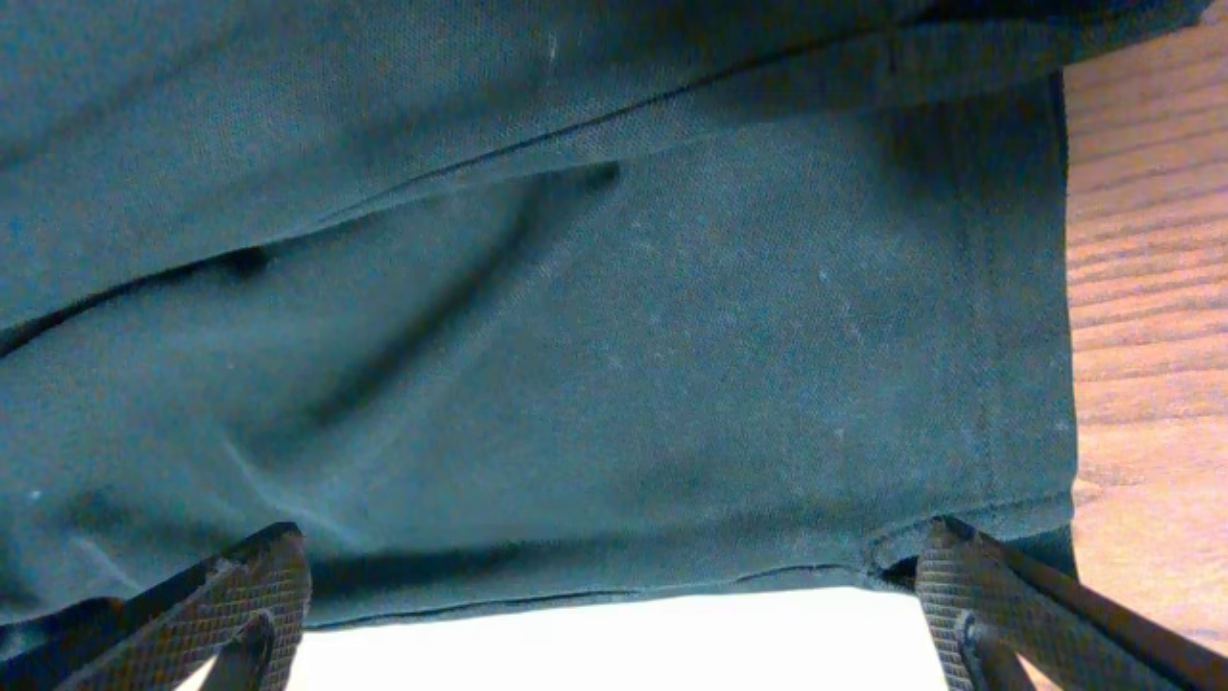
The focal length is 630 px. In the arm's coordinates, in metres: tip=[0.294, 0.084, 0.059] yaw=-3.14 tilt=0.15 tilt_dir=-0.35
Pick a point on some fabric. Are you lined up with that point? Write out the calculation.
Fabric: pixel (547, 294)
Going straight down, the gripper lands at: (650, 371)
Error right in the image ≈ -0.027 m
Error up in the image ≈ 0.020 m
Image right, in the arm's axes = (cos(yaw), sin(yaw)) = (cos(-3.14), sin(-3.14)) = (-1.000, -0.002)
Image up, in the arm's axes = (-sin(yaw), cos(yaw)) = (0.002, -1.000)
Move = error right × image right + error up × image up = -0.027 × (-1.000, -0.002) + 0.020 × (0.002, -1.000) = (0.027, -0.020) m
Goal = tip + move = (0.294, 0.084) + (0.027, -0.020) = (0.321, 0.064) m
Distance to move = √(0.027² + (-0.020)²) = 0.034 m
Lined up (within 0.02 m)? 0.034 ≥ 0.02, so no
